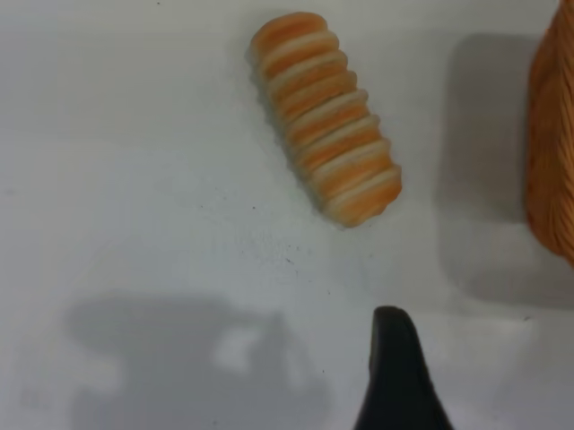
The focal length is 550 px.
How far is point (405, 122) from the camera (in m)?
0.364
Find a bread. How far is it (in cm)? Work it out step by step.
Location: (337, 147)
Edge pixels: (279, 18), (371, 216)
Size in pixels = √((371 - 279)² + (216 - 18)²) = 218 px
Actual size ≈ 12.4 cm
Distance = focal length · actual size / size in pixels = 550 · 12.4 / 218 = 31.3 cm
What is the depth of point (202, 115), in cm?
34.1
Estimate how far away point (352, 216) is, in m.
0.313
